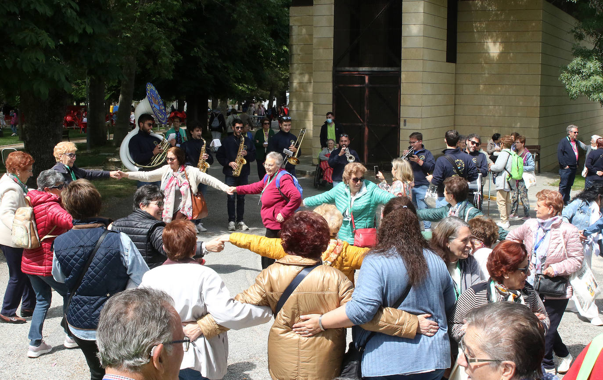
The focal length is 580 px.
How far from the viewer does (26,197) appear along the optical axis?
5699 millimetres

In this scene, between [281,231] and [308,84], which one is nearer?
[281,231]

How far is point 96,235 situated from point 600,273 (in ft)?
22.4

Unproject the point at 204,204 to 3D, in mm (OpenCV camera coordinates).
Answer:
(-1348, 195, 8055)

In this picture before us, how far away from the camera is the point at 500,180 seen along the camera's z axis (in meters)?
10.9

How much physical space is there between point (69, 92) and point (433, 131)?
10482mm

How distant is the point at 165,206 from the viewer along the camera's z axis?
772cm

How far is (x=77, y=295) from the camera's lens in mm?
4016

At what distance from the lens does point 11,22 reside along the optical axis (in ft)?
28.1

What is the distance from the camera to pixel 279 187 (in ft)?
21.9

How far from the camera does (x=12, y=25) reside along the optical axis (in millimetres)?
8562

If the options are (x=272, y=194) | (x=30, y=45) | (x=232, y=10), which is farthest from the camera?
(x=232, y=10)

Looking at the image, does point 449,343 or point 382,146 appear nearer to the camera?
point 449,343

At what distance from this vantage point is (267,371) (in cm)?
512

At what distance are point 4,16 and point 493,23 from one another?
13891 mm

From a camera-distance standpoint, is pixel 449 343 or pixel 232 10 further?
pixel 232 10

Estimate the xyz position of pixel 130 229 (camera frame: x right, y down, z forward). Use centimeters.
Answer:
(-136, 32, 461)

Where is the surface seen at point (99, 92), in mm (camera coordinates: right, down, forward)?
(-8023, -3868, 23062)

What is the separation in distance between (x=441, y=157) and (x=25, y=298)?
578 cm

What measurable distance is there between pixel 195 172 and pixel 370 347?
499 centimetres

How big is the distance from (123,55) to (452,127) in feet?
32.9

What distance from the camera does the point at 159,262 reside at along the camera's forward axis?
15.5 feet

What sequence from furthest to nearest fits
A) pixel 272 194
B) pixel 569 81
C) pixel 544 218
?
pixel 569 81 → pixel 272 194 → pixel 544 218
